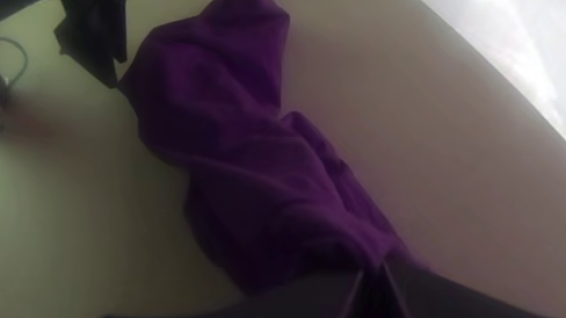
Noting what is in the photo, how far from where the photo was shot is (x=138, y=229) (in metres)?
0.38

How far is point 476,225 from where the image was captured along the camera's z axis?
37.0 cm

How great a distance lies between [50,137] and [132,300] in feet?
0.79

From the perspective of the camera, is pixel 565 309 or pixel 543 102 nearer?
pixel 565 309

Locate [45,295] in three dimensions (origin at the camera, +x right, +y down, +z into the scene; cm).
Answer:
(-25.1, 13.3, 33.8)

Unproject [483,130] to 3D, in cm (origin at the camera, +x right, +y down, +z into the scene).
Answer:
(23.9, -3.5, 43.7)

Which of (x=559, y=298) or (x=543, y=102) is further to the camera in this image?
(x=543, y=102)

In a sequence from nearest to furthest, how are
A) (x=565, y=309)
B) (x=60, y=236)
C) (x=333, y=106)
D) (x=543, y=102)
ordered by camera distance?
(x=565, y=309)
(x=60, y=236)
(x=333, y=106)
(x=543, y=102)

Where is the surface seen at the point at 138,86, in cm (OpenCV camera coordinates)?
(-15.6, -7.5, 40.1)

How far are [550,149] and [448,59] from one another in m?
0.19

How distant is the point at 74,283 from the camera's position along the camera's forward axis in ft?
1.14

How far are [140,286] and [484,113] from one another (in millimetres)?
439

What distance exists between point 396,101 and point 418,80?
52mm

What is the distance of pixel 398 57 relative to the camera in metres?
0.51

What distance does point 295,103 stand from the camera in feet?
1.51

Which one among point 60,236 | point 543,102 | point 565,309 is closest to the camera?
point 565,309

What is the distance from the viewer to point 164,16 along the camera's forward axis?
562 mm

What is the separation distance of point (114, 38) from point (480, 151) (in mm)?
440

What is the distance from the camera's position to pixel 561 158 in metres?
0.41

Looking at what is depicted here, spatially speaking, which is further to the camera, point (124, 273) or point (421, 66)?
point (421, 66)

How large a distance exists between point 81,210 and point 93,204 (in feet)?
0.05

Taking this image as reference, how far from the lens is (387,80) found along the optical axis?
1.581 feet

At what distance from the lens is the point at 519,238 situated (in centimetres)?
35.9
